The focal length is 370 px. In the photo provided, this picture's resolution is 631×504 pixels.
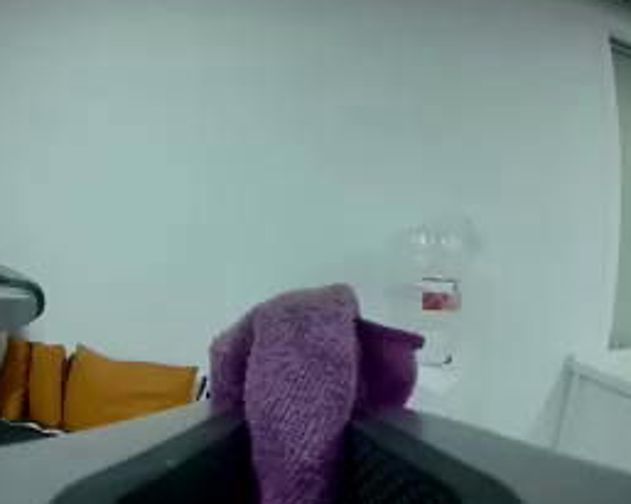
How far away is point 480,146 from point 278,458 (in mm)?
1717

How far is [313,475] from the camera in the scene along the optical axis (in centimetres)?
8.2

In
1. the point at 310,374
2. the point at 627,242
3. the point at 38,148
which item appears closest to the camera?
the point at 310,374

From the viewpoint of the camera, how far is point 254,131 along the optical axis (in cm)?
147.5

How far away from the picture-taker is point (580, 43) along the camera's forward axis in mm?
1575

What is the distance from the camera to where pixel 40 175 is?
4.646 feet

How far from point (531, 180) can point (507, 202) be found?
17.6 cm

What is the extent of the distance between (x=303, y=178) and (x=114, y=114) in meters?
0.888

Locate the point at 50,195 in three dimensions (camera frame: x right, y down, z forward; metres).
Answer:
(-1.182, -0.234, 1.422)

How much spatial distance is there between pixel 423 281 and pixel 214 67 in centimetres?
122.3

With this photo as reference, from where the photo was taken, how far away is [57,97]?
4.626 feet

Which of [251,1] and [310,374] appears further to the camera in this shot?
[251,1]

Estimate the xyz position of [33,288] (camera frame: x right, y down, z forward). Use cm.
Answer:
(-19.1, 2.8, 21.6)

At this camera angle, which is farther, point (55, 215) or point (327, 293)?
point (55, 215)

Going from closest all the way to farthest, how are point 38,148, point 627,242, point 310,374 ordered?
point 310,374 < point 38,148 < point 627,242

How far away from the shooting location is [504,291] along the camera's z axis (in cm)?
156.6

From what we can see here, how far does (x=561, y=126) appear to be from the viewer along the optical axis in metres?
1.569

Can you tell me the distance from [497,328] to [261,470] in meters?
1.723

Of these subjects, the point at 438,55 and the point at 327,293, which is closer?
the point at 327,293

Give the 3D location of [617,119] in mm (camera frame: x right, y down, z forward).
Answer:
(1630, -678, 1597)

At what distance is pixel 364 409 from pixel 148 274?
60.42 inches

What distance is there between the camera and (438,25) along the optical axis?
151.8 cm

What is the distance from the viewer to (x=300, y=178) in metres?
1.492
